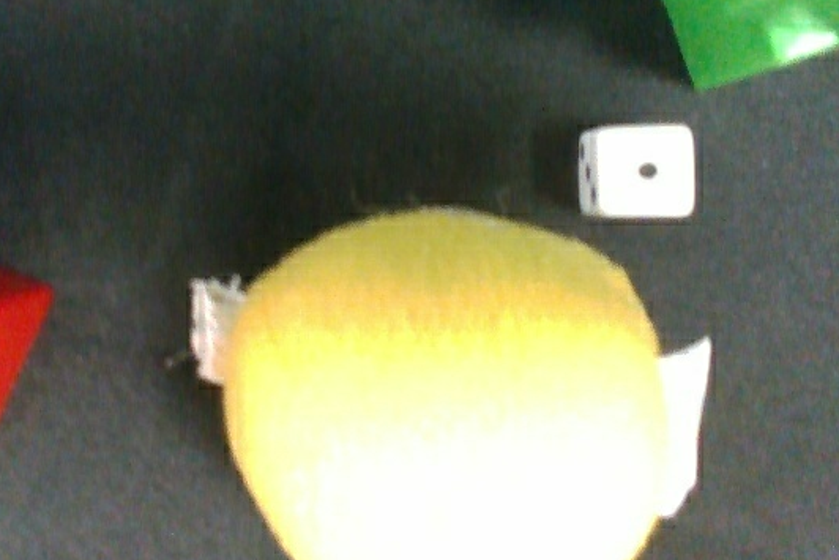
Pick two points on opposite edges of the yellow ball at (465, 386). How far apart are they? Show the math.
Actual size ~ 6.4 cm
Opposite edges: (223, 386), (663, 386)
Size in the image = 663 - 223 = 440 px
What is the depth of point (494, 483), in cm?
12.2
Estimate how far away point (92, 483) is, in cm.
18.6
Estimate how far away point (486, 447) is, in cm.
12.3
